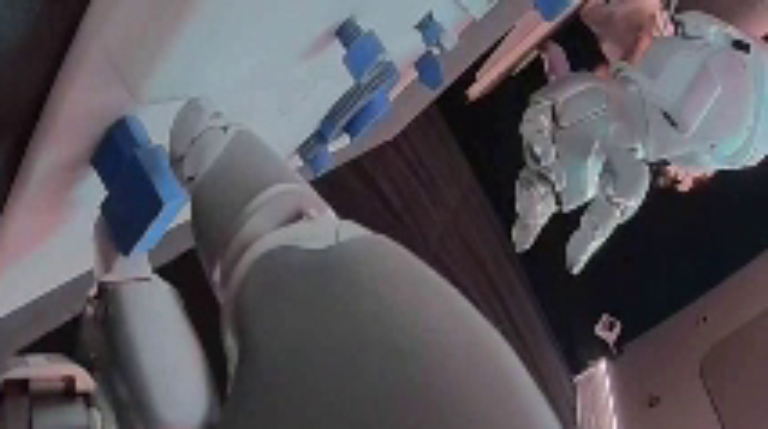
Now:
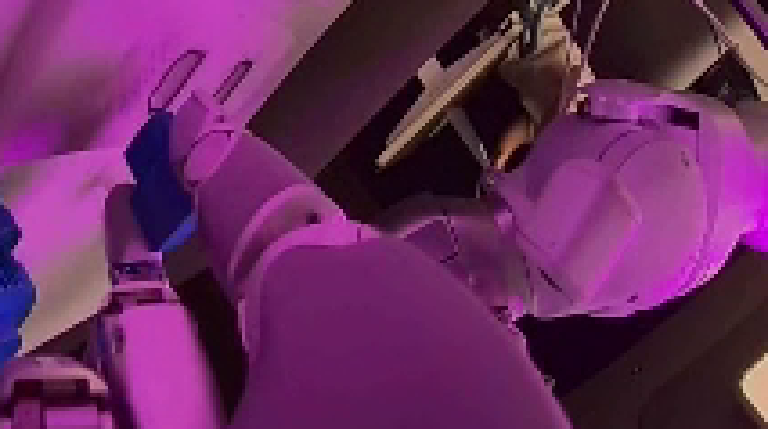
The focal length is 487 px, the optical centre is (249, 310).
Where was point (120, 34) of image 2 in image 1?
out of view
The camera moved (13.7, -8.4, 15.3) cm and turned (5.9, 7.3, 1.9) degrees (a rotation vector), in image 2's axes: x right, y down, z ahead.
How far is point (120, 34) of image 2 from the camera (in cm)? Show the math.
Same point in image 1: out of view, so can't triangulate
Depth ≈ 10.6 cm
